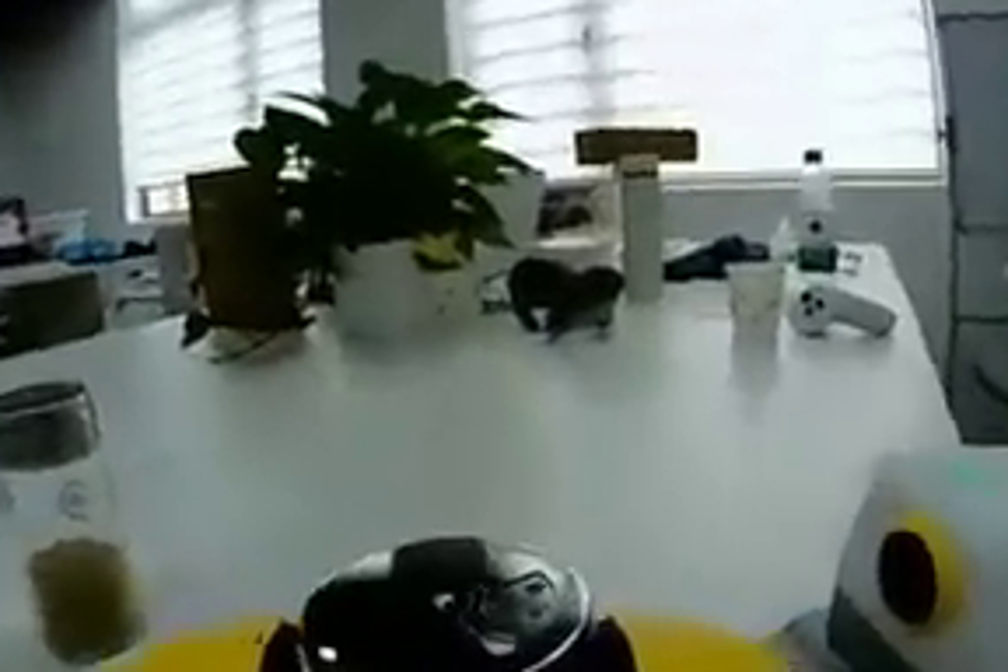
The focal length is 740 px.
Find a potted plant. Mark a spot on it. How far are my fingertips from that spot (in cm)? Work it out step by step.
Where the fingertips would meet: at (440, 581), depth ≈ 12.4 cm
Potted plant: at (386, 169), depth ≈ 94.0 cm
Ahead = object depth − fingertip depth = 94.0 − 12.4 = 81.6 cm
Right of the fingertips ≈ -8.5 cm
Down from the fingertips ≈ -21.7 cm
Distance = √(ahead² + right² + down²) = √(81.6² + (-8.5)² + (-21.7)²) = 84.9 cm
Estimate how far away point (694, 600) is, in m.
0.315
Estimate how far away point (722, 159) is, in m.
2.264
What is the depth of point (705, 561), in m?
0.347
